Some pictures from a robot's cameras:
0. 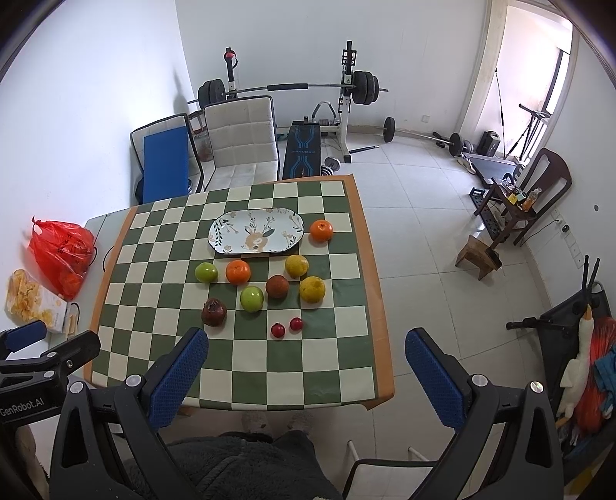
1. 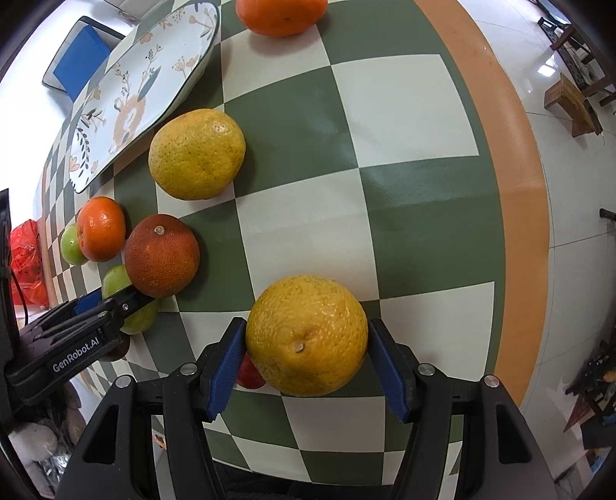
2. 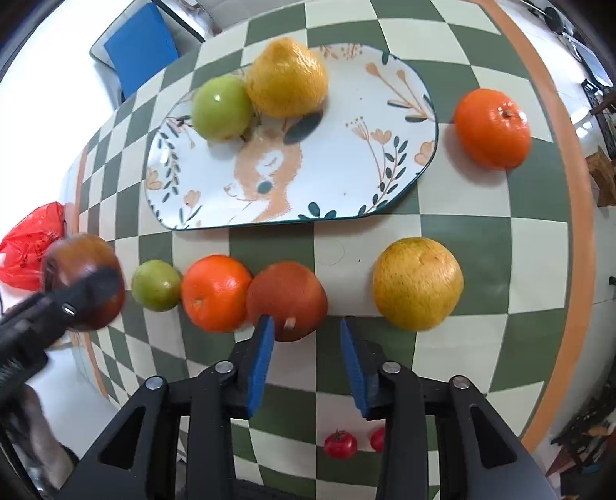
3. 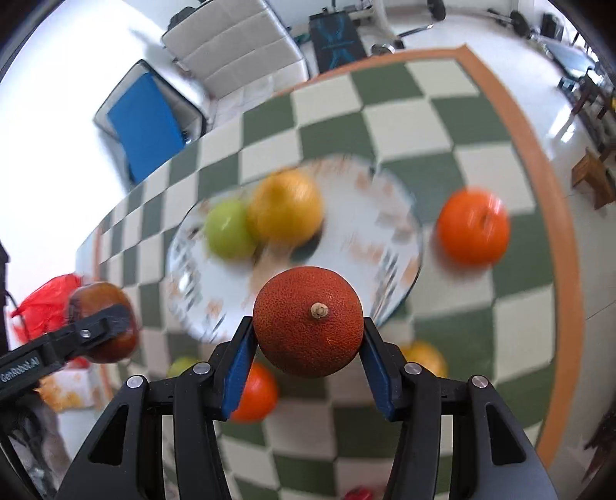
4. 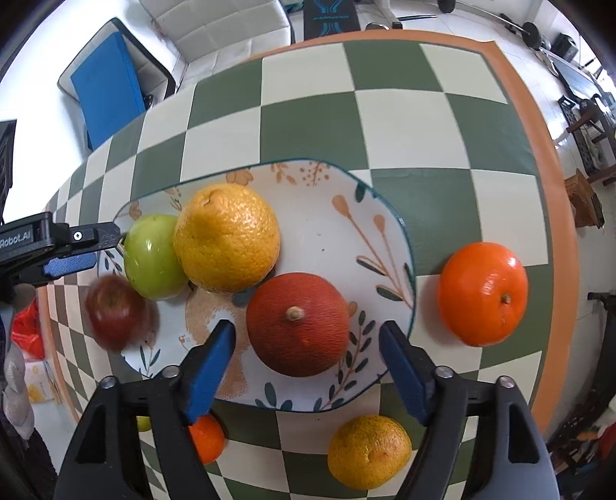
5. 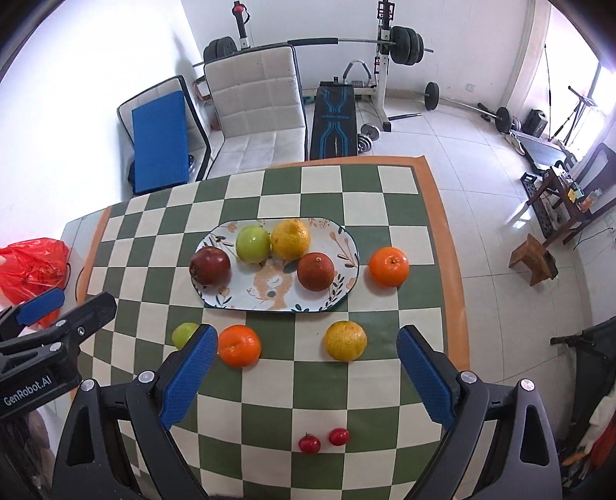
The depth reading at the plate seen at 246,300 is 35.3 cm.
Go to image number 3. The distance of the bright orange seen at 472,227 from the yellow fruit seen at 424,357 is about 9.4 cm.
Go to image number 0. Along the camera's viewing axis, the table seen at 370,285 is 57.9 cm out.
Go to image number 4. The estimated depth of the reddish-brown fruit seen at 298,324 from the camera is 10.0 cm.
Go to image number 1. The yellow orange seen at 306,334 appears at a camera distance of 8.3 cm.
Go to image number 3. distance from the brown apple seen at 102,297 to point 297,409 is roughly 19.3 cm
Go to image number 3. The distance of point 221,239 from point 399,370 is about 16.3 cm.
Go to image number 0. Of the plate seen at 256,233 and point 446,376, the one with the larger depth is the plate seen at 256,233.
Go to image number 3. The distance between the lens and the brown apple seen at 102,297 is 11.2 cm.
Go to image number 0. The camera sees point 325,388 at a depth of 45.3 cm.
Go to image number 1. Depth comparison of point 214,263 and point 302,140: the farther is point 214,263.
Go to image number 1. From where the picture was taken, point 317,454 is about 16.8 cm away.
